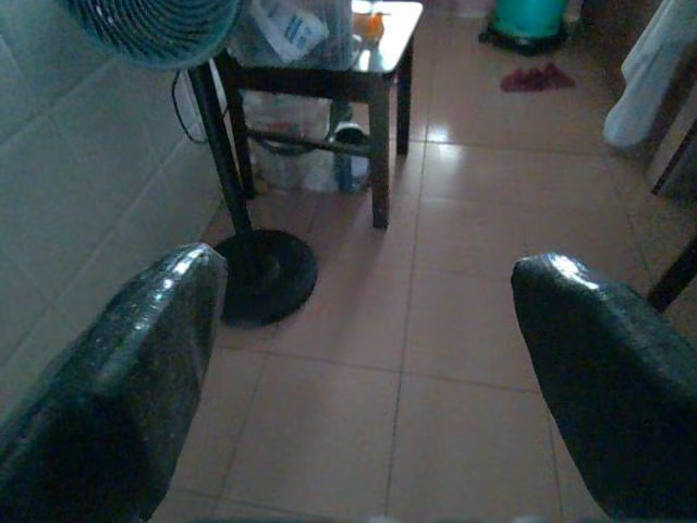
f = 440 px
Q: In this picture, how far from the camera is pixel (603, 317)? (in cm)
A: Roughly 6.9 cm
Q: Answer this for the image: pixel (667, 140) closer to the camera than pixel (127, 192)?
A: No
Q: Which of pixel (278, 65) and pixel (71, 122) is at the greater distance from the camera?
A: Pixel (278, 65)
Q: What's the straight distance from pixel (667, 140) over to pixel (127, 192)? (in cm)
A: Roughly 124.7 cm
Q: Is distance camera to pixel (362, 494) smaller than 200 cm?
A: Yes
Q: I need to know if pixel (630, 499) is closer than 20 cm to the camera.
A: Yes
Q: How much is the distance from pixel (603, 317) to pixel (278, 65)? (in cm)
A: Roughly 88.0 cm
